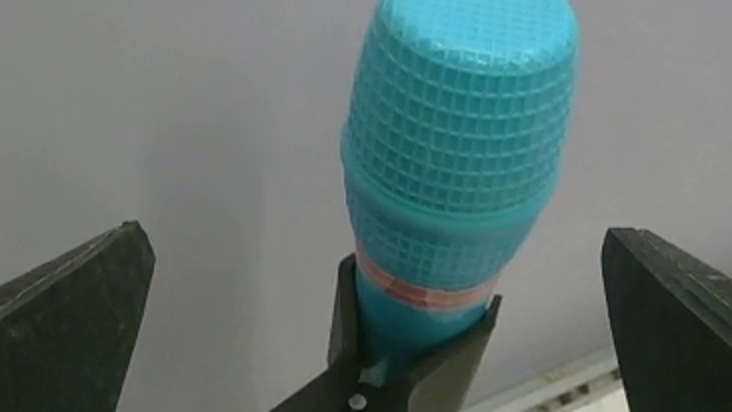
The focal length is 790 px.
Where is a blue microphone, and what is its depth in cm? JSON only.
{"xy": [453, 145], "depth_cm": 14.6}
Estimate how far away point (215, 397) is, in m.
0.400
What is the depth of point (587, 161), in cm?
41.7
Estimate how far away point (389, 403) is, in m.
0.182
